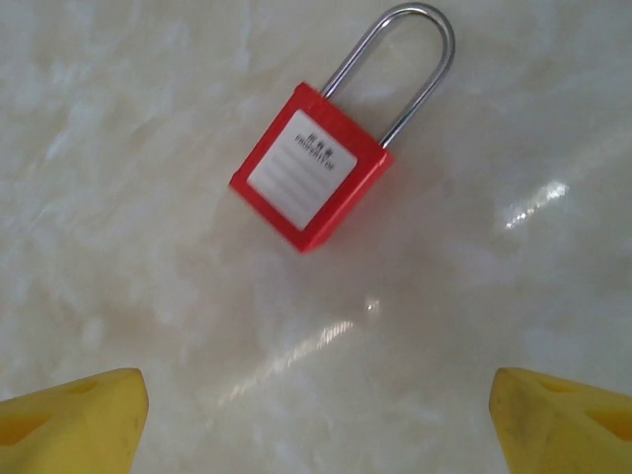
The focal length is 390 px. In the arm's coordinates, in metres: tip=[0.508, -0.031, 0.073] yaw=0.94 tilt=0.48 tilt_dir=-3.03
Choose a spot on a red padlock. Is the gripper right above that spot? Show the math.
Red padlock: pixel (318, 178)
Spot straight below the gripper: (369, 317)
Offset right in the image: about -0.014 m
Offset up in the image: about 0.053 m
Image right, in the arm's axes = (cos(yaw), sin(yaw)) = (cos(0.94), sin(0.94)) = (0.590, 0.808)
Image up, in the arm's axes = (-sin(yaw), cos(yaw)) = (-0.808, 0.590)
Move = offset right * image right + offset up * image up = -0.014 * (0.590, 0.808) + 0.053 * (-0.808, 0.590) = (-0.051, 0.020) m
Target = tip + move = (0.508, -0.031) + (-0.051, 0.020) = (0.457, -0.011) m
Distance to move = sqrt((-0.051)^2 + 0.020^2) = 0.055 m
Lined up (within 0.02 m)? 0.055 >= 0.02, so no
